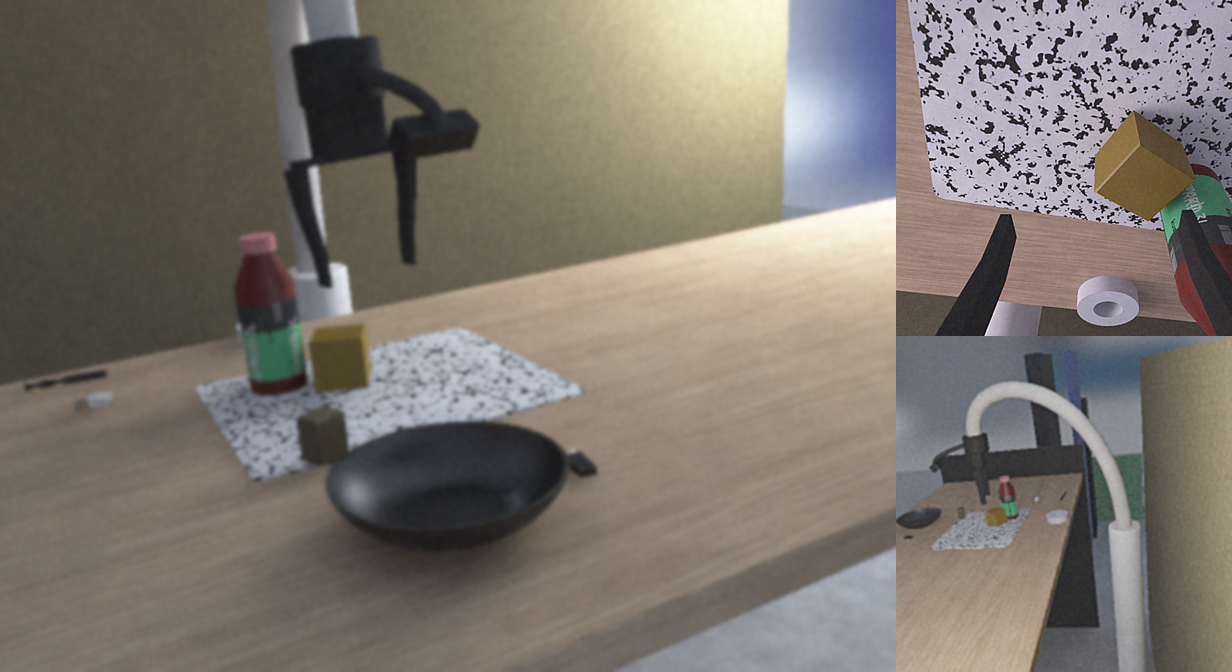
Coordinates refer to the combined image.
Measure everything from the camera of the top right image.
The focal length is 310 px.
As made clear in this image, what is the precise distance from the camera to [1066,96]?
0.730 feet

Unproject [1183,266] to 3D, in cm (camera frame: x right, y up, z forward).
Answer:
(7.3, -6.0, 18.3)

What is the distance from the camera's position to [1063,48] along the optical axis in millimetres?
204

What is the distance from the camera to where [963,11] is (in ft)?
0.651

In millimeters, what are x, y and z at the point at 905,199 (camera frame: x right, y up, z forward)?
(-139, -28, 298)

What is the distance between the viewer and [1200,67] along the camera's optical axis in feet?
0.657

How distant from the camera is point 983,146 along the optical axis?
254mm

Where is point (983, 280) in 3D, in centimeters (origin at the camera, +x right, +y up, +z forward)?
(-3.1, -4.4, 12.6)

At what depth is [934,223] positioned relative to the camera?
31.3cm

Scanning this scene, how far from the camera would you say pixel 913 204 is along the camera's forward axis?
30.1cm

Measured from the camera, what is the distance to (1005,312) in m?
0.504

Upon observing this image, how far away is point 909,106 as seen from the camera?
243 mm

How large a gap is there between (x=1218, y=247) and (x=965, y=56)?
199 mm
